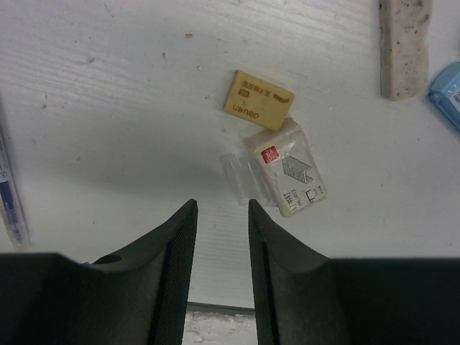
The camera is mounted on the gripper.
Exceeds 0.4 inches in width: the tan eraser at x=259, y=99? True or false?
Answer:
true
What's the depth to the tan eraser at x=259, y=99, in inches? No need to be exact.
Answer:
Close to 6 inches.
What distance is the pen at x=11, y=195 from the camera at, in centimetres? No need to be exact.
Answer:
Close to 16 centimetres.
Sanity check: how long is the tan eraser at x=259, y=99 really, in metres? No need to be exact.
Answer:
Approximately 0.03 metres.
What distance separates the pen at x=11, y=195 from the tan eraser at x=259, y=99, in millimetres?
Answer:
Approximately 152 millimetres.
